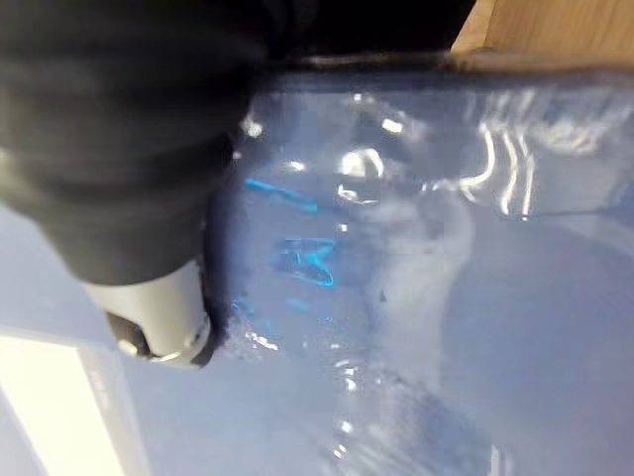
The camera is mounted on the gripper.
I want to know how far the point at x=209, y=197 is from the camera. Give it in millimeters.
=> 121 mm.
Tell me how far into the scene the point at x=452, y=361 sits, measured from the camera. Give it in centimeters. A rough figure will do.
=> Depth: 16 cm.
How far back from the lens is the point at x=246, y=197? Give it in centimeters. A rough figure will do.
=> The depth is 12 cm.
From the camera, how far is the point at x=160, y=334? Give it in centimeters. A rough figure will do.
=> About 13 cm from the camera.
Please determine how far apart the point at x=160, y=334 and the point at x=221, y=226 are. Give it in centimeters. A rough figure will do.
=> The distance is about 5 cm.
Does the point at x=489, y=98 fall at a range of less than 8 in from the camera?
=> Yes
